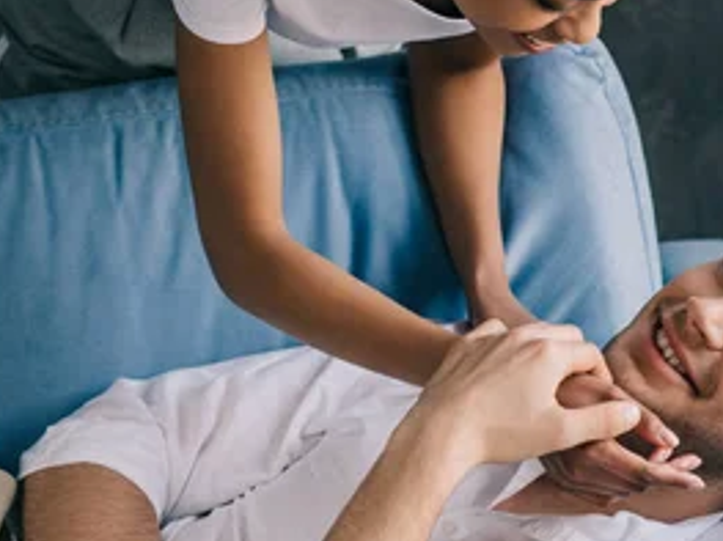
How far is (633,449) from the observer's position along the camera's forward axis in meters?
1.82

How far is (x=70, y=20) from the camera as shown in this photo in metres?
2.26

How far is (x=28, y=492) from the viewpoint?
1999 millimetres

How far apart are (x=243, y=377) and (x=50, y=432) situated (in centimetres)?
21

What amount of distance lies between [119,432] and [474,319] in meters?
0.41

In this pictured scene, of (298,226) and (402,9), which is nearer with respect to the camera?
(402,9)

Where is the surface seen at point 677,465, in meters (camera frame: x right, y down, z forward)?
(0.27, 0.17, 1.72)

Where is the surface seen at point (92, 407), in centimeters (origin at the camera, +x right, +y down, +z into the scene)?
(-28, 14, 209)

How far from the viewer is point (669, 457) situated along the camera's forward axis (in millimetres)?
1797

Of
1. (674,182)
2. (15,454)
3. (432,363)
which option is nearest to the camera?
(432,363)

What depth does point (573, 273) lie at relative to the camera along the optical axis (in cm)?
226

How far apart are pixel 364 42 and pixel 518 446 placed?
0.52 m

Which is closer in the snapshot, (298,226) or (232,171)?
(232,171)

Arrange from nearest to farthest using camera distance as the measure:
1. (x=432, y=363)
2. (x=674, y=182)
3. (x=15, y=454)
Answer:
(x=432, y=363) < (x=15, y=454) < (x=674, y=182)

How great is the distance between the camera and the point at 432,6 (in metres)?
1.92

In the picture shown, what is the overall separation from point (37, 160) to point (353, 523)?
749 millimetres

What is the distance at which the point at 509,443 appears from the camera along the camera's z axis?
1.68 metres

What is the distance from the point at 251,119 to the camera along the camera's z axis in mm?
1884

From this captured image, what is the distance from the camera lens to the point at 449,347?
181cm

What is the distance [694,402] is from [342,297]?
0.34 m

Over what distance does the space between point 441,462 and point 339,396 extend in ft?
1.57

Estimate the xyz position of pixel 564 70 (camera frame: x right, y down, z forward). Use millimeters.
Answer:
(235, -232, 2324)
